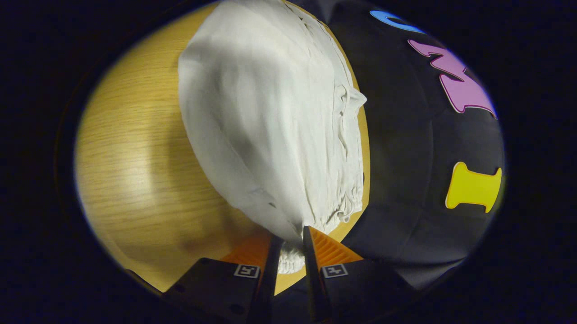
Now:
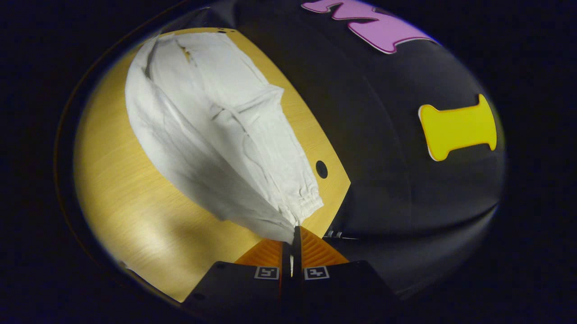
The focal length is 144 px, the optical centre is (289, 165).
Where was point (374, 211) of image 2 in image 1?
[377, 236]
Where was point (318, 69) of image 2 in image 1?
[394, 96]
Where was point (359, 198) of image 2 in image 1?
[369, 220]
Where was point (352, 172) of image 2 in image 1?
[376, 194]
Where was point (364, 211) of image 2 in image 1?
[368, 233]
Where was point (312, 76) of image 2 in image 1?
[385, 99]
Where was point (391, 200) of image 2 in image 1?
[395, 230]
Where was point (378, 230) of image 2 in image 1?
[372, 254]
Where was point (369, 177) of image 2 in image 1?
[388, 203]
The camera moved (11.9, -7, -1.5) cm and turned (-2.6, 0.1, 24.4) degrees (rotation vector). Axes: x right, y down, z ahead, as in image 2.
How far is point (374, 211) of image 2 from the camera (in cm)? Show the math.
Same point in image 1: (377, 236)
Lens distortion: too large to triangulate
Depth ≈ 44.6 cm
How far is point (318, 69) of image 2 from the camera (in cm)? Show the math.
Same point in image 1: (394, 96)
Lens distortion: too large to triangulate
Depth ≈ 33.3 cm
